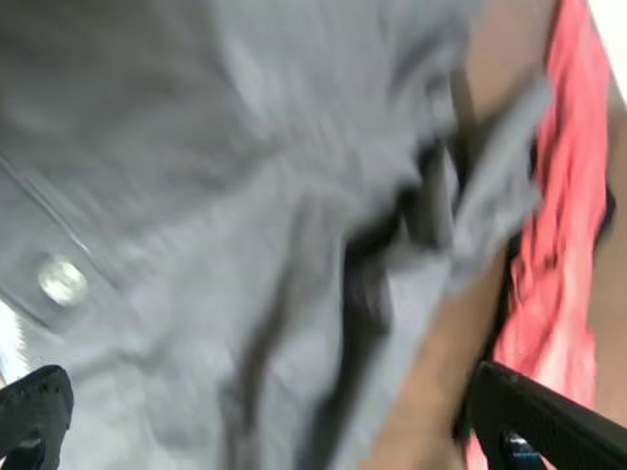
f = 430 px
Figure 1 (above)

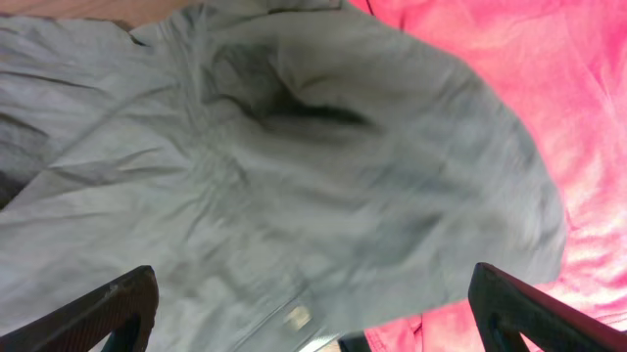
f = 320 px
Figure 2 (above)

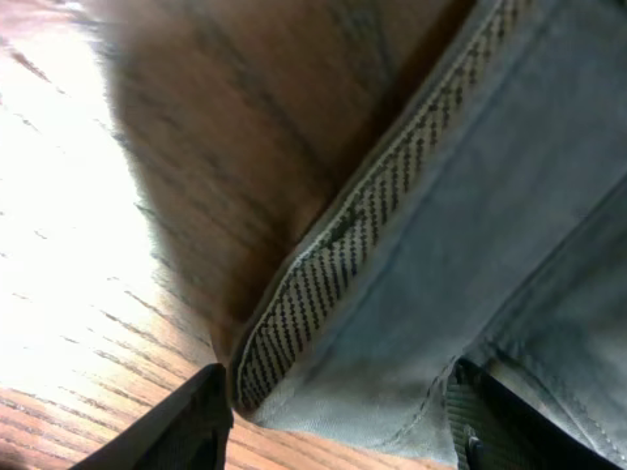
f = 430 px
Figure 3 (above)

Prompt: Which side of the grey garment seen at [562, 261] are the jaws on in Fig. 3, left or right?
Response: Left

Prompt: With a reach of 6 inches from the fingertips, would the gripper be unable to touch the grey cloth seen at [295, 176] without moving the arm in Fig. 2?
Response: Yes

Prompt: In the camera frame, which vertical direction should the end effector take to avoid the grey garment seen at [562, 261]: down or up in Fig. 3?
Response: Down

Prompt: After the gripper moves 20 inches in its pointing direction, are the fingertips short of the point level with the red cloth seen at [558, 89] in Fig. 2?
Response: No

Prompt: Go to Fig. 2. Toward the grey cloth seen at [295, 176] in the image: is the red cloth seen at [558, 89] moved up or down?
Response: Down

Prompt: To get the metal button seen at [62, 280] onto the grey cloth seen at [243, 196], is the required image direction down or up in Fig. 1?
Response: Up

